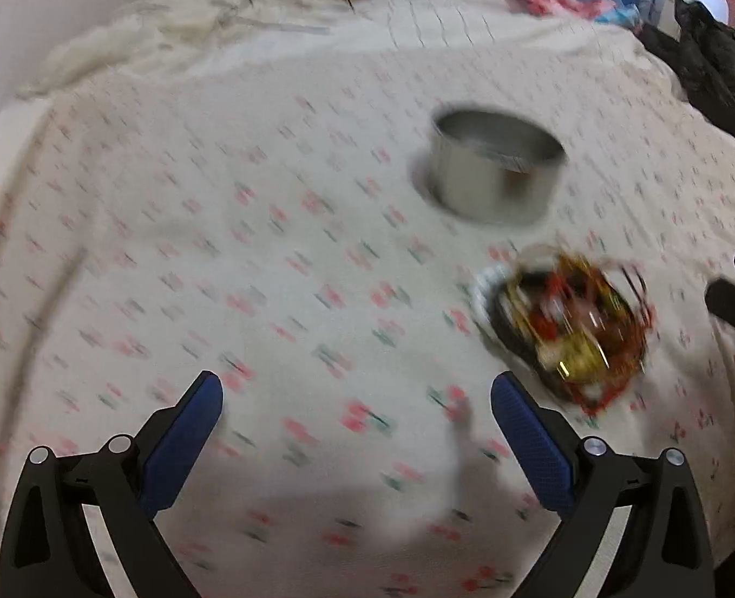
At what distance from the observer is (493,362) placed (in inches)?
5.96

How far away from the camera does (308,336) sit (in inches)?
6.40

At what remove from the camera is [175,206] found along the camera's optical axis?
225 millimetres

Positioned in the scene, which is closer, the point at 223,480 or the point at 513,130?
the point at 223,480

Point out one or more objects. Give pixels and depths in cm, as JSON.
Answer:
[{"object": "round metal tin", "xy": [495, 173], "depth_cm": 17.6}, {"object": "cherry-print bed sheet", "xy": [270, 275], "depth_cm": 19.4}]

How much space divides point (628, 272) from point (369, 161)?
0.21 m

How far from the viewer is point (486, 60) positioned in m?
0.40

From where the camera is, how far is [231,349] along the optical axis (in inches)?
6.29

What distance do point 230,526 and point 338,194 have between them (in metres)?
0.21

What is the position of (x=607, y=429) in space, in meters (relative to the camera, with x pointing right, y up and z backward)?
(0.116, -0.064, -0.121)

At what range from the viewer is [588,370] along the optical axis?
115 millimetres

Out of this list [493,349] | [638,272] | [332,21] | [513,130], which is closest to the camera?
[493,349]

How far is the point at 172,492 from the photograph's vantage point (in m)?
0.07

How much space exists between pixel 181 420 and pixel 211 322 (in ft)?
0.33

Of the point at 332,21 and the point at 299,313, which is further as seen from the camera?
the point at 332,21

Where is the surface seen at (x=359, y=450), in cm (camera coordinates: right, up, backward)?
(-0.3, -6.1, -12.4)

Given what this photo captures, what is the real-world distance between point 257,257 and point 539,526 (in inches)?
8.31

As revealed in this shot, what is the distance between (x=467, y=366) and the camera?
0.491ft
